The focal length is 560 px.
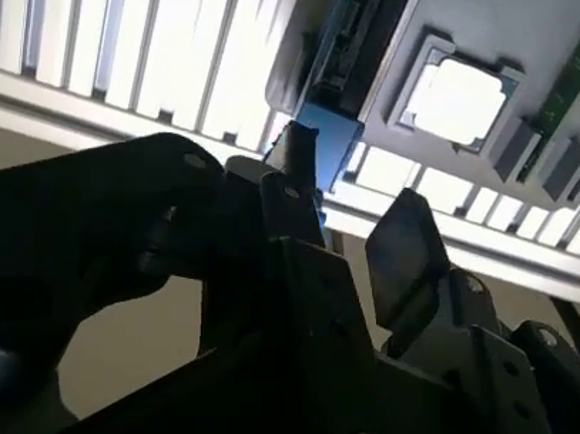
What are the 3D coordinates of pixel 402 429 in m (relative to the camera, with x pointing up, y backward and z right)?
(-0.026, -0.068, 0.014)

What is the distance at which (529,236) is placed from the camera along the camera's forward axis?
0.376 metres

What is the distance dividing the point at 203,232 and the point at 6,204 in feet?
0.104

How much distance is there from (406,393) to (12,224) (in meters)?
0.059

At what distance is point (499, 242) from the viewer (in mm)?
380

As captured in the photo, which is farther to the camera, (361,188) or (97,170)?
(361,188)

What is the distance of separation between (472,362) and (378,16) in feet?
0.366

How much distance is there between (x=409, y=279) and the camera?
0.121m

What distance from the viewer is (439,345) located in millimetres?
96

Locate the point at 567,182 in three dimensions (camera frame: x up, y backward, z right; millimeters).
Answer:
(20, -322, 166)

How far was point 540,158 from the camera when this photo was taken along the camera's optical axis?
312 millimetres

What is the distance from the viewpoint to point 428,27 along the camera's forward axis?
0.304m

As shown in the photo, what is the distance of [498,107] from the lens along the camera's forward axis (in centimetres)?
31.1

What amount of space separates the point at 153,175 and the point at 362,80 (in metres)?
0.094

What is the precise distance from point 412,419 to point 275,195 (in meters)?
0.050

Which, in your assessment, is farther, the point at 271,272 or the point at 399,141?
the point at 399,141

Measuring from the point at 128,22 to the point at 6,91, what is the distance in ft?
0.291

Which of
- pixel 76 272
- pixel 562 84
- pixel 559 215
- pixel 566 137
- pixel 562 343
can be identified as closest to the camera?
pixel 76 272

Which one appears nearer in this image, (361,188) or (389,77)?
(389,77)

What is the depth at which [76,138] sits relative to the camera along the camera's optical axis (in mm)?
355

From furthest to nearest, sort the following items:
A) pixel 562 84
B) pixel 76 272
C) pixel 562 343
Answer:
pixel 562 84 → pixel 562 343 → pixel 76 272

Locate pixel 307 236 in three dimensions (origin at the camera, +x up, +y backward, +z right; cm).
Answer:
(-0.4, -10.2, 0.3)

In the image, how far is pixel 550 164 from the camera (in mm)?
338
